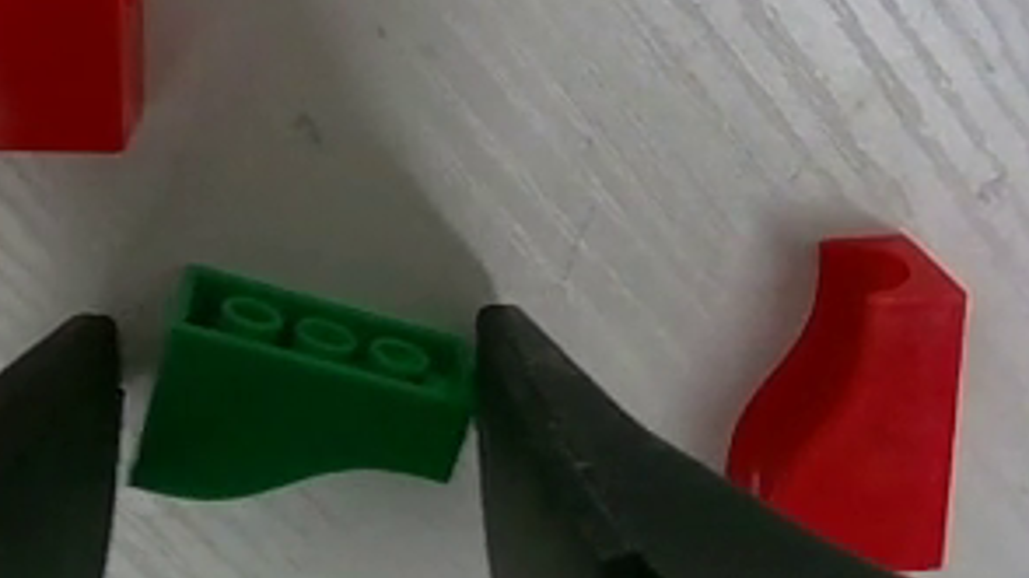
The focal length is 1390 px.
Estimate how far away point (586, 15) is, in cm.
14.1
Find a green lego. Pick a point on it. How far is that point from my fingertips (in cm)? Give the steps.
Where the fingertips would meet: at (298, 340), depth ≈ 14.9 cm
Green lego: at (306, 390), depth ≈ 14.0 cm
Ahead = object depth - fingertip depth = 14.0 - 14.9 = -0.9 cm
Right of the fingertips ≈ 0.1 cm
Down from the fingertips ≈ 0.4 cm
Distance = √(ahead² + right² + down²) = √((-0.9)² + 0.1² + 0.4²) = 1.0 cm
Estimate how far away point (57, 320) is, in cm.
15.1
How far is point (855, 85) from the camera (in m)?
0.143
